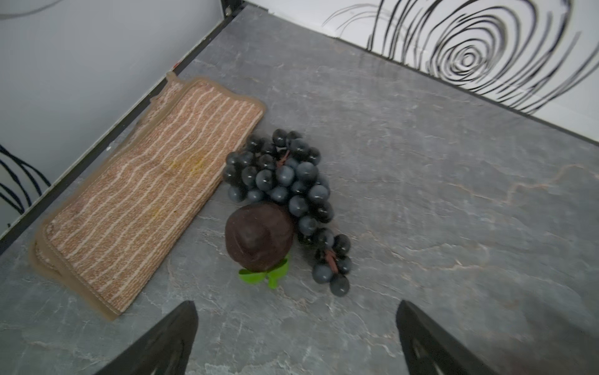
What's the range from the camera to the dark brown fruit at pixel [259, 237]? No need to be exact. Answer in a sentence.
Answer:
The dark brown fruit at pixel [259, 237] lies at roughly 6 inches from the camera.
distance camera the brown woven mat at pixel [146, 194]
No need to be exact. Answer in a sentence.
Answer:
The distance between the camera and the brown woven mat at pixel [146, 194] comes out to 8 inches.
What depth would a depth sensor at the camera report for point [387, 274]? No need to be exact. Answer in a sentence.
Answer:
The distance between the lens and point [387, 274] is 9 inches.
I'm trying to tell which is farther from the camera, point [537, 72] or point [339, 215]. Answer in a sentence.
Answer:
In terms of distance to the camera, between point [537, 72] and point [339, 215] the larger belongs to point [537, 72].
